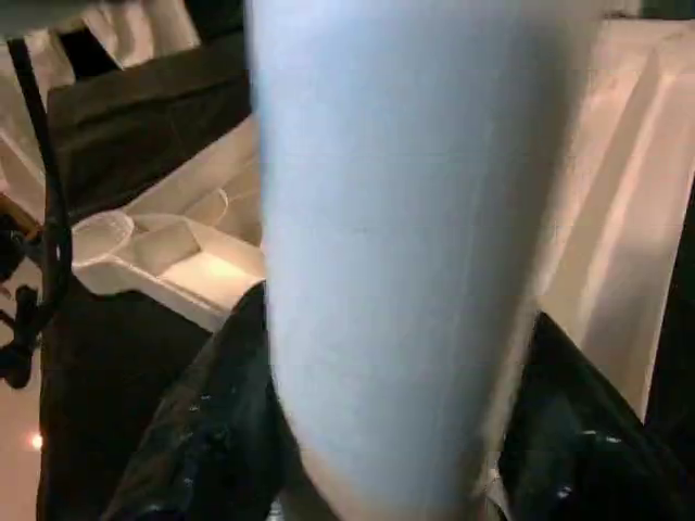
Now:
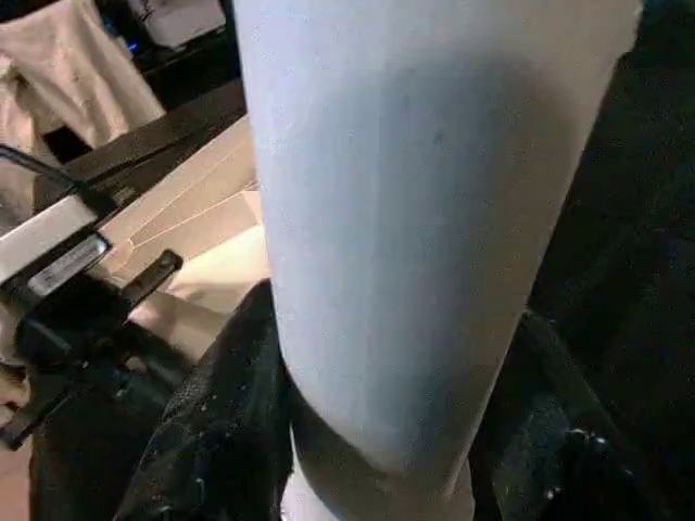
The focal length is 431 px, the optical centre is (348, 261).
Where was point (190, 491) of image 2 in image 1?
on the gripper
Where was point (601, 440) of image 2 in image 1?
on the gripper
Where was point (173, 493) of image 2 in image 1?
on the gripper
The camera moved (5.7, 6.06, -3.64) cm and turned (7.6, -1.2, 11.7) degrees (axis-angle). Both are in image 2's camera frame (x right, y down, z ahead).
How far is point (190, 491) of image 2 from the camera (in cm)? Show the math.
In image 1: it moves with the camera, so can't triangulate
Depth ≈ 5.1 cm
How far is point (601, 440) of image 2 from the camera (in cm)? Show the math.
In image 1: it moves with the camera, so can't triangulate
Depth ≈ 5.5 cm
